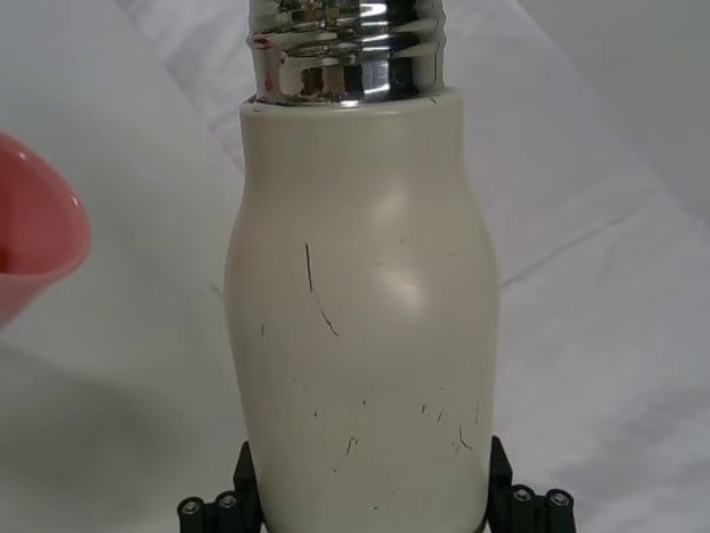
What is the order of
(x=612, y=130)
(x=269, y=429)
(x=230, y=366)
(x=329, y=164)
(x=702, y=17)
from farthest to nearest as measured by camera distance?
1. (x=702, y=17)
2. (x=612, y=130)
3. (x=230, y=366)
4. (x=269, y=429)
5. (x=329, y=164)

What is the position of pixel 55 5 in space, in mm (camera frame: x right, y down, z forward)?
(-265, -231, 466)

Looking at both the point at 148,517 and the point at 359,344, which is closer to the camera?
the point at 359,344

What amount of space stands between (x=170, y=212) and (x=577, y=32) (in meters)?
0.505

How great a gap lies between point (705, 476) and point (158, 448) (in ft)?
1.599

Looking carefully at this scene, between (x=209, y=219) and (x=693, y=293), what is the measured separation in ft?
1.398

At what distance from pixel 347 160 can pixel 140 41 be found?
1.816 ft

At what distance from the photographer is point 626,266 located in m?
0.479

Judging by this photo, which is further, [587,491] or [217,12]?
[217,12]

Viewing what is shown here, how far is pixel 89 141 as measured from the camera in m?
0.375

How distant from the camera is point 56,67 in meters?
0.403

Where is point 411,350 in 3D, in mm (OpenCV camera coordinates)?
(12, 19, 115)

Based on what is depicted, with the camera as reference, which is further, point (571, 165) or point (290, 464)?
point (571, 165)

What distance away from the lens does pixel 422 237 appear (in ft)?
0.371

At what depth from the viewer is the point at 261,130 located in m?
0.111

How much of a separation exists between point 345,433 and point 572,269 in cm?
42.7

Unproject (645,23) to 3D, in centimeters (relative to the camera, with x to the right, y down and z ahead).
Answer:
(32.4, -27.2, 59.0)

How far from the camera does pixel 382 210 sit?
10.9 cm

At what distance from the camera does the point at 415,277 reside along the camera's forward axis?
0.113m

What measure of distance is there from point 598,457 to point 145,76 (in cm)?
58.2

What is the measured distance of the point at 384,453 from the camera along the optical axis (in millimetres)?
125

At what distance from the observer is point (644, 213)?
0.469 meters

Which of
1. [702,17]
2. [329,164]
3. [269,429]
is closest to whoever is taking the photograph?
[329,164]
